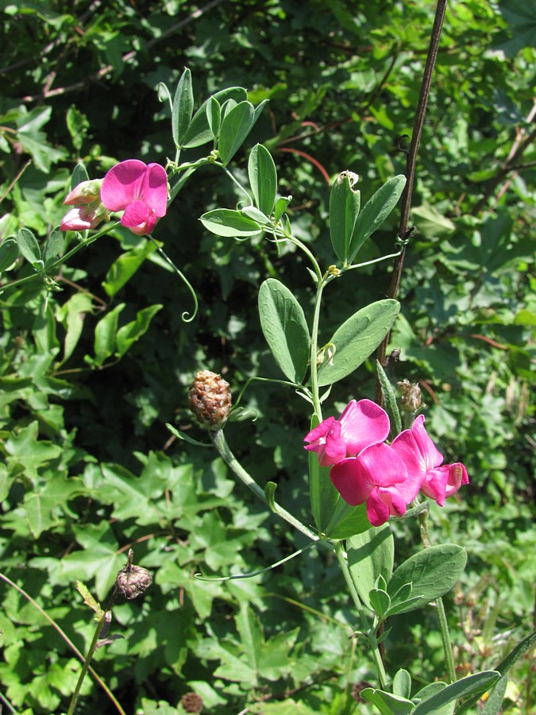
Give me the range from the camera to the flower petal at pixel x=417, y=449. 26.0 centimetres
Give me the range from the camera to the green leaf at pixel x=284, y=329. 28.5 centimetres
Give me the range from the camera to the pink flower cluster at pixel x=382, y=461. 24.6 centimetres
